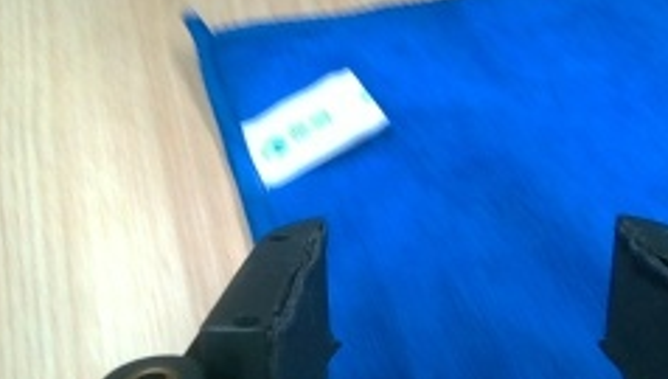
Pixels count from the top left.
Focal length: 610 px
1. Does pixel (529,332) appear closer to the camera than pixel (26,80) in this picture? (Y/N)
Y
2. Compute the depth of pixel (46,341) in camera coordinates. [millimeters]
141 mm
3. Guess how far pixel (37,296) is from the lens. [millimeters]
147 mm
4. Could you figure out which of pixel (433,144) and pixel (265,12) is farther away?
pixel (265,12)
